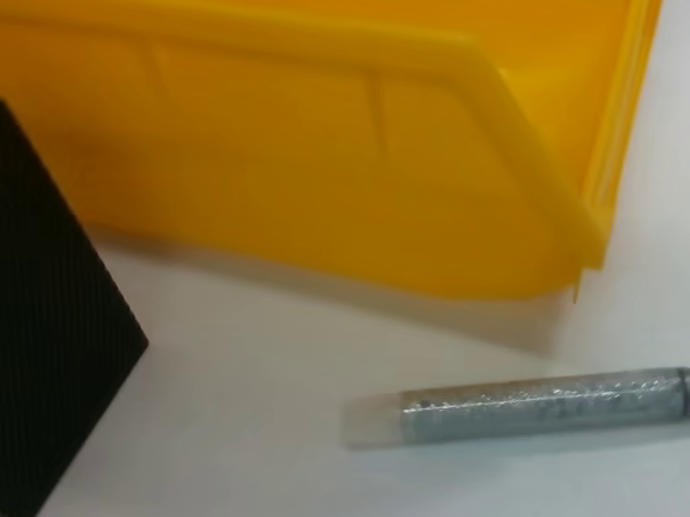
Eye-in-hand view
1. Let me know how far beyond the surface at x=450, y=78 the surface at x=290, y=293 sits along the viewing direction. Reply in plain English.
Roughly 104 mm.
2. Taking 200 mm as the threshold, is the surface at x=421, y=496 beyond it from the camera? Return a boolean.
True
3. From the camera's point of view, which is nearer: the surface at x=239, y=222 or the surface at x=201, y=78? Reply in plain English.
Should be the surface at x=201, y=78.
